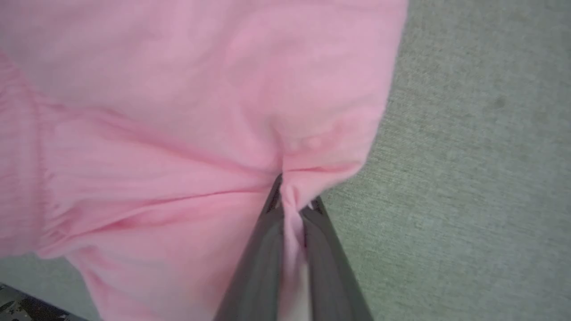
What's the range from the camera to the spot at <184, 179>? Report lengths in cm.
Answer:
approx. 10.1 centimeters
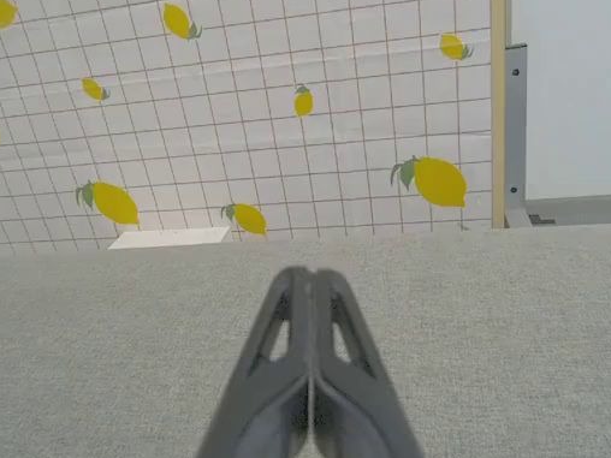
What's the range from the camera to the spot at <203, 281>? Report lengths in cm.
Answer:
approx. 44.4 centimeters
